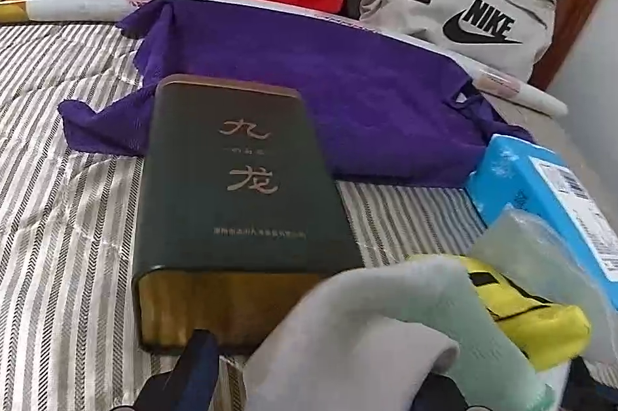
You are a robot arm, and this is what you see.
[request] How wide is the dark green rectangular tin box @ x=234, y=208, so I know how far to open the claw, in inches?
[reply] The breadth of the dark green rectangular tin box @ x=234, y=208 is about 3.0 in.
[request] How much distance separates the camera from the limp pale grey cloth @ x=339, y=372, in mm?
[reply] The z-distance from the camera to the limp pale grey cloth @ x=339, y=372 is 100 mm.
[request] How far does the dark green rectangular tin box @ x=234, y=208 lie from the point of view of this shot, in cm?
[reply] The dark green rectangular tin box @ x=234, y=208 is at a depth of 13.4 cm.
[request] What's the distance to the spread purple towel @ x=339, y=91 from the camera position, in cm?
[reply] From the viewpoint of this photo, the spread purple towel @ x=339, y=91 is 34.0 cm away.
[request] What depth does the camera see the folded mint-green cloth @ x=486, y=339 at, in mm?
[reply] The z-distance from the camera to the folded mint-green cloth @ x=486, y=339 is 116 mm.
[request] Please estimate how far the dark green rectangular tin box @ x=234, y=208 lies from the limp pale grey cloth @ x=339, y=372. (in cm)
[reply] The vector from the dark green rectangular tin box @ x=234, y=208 to the limp pale grey cloth @ x=339, y=372 has a length of 6.5 cm.
